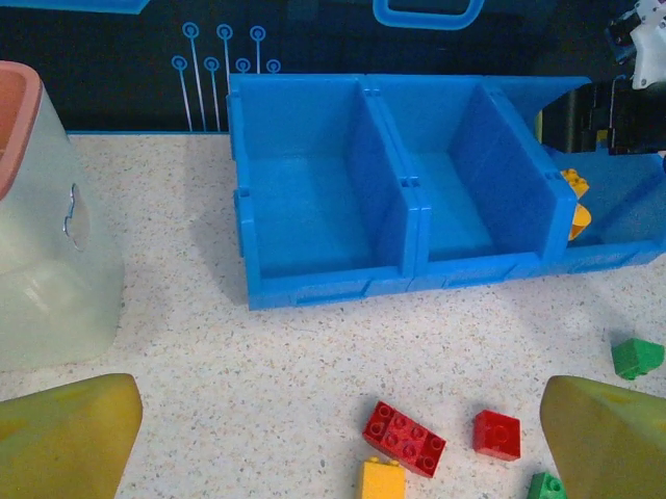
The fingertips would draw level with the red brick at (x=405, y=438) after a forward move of 0.156 metres.
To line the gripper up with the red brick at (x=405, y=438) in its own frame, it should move 0.055 metres to the right and 0.214 metres down.
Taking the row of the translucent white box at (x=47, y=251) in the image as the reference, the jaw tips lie below it.
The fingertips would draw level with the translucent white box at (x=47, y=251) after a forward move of 0.146 metres.
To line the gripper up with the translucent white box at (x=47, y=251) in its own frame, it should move 0.178 metres to the left and 0.039 metres down.
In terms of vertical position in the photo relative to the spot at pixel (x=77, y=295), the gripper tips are further down.
